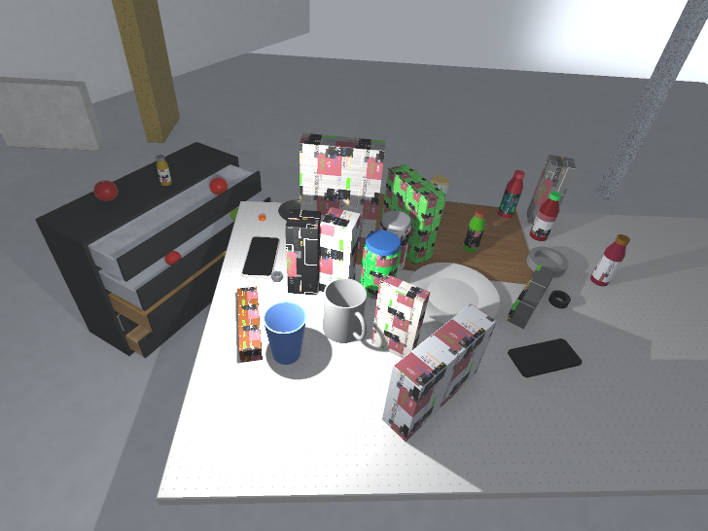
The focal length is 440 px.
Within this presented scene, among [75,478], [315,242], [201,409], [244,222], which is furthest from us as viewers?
[75,478]

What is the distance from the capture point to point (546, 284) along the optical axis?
1.097 meters

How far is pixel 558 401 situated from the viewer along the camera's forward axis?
0.895m

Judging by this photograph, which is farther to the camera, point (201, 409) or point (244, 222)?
point (244, 222)

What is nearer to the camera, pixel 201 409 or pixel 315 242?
pixel 201 409

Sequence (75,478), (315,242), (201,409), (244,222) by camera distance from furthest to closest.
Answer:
(75,478) → (244,222) → (315,242) → (201,409)

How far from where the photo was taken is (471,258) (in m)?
1.220

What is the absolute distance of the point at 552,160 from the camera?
1262mm

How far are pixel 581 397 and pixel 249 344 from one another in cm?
68.6

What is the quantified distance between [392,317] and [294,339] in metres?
0.200

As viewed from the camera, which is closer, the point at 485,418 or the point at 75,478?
the point at 485,418

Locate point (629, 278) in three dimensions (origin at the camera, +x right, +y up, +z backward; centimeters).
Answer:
(75.4, -3.5, -120.4)

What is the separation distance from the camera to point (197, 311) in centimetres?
204.5

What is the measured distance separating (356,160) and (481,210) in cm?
37.6

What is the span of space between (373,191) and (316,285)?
27.2 cm

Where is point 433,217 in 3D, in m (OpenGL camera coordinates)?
(0.197, 0.120, -1.099)

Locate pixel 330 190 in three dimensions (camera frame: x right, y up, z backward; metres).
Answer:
(-0.059, 0.188, -1.099)

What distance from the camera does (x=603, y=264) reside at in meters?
1.138

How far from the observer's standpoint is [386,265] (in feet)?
3.281

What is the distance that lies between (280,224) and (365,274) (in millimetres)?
368

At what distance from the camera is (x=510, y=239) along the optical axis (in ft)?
4.259

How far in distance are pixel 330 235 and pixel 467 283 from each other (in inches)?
15.60

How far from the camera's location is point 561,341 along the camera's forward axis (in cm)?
100.4
